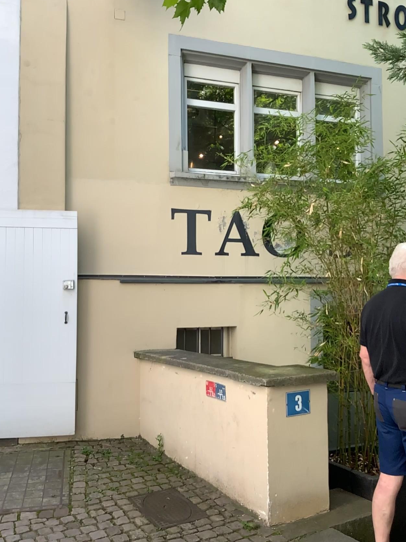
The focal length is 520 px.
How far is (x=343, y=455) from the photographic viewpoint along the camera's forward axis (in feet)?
14.0

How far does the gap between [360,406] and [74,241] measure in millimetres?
2913

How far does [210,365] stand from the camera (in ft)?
13.4

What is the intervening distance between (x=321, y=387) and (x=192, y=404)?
113 centimetres

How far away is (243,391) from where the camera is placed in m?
3.55

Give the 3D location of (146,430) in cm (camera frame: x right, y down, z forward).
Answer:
(-54, 152, 496)

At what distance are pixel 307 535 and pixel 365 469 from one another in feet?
3.88

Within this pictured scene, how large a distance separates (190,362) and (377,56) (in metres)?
2.73

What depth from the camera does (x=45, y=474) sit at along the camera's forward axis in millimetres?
4056

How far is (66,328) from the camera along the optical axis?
15.7ft

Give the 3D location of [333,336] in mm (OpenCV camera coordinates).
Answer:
(1095, 545, 4338)

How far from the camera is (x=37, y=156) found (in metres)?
5.01

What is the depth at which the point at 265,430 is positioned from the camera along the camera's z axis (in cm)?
335

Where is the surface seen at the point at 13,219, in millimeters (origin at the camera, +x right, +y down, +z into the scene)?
(-1728, -468, 4759)

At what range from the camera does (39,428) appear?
4712mm

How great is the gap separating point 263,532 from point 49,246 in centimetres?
302

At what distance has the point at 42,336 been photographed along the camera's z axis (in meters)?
4.73
